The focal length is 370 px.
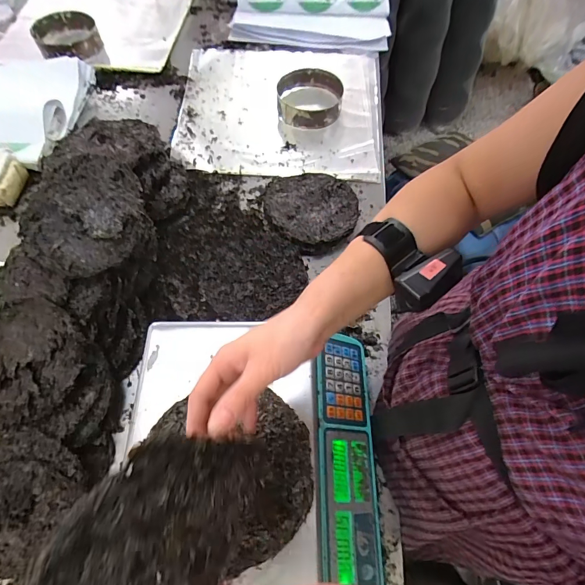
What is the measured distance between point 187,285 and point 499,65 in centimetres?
251.2

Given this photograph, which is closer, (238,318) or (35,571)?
(35,571)

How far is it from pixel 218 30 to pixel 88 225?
951mm

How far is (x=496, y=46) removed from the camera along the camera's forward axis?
2144mm

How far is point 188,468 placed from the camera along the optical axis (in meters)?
0.250

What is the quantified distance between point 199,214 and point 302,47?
2.283 feet

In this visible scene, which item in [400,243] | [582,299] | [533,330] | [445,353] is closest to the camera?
[582,299]

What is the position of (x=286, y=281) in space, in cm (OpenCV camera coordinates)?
(-1.2, -2.1, 71.5)

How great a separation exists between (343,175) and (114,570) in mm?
830

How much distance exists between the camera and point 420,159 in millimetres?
1175

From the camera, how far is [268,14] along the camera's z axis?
1.174 metres

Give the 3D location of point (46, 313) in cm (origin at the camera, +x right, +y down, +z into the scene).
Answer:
(-37.8, 3.2, 56.2)

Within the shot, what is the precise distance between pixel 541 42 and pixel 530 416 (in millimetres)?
2743

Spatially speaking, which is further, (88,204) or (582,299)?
(88,204)

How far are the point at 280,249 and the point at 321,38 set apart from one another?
83.1cm

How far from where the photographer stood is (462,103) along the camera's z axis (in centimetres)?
204.2

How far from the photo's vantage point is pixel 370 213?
2.736 feet

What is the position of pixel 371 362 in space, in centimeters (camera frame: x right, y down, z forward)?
(14.6, 12.9, 67.1)

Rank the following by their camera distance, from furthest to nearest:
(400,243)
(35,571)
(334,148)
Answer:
1. (334,148)
2. (400,243)
3. (35,571)

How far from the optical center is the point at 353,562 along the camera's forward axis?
43.6 cm

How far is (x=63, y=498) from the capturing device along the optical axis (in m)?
0.532

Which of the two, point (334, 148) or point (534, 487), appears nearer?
point (534, 487)

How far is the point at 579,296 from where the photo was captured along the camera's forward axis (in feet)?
0.729
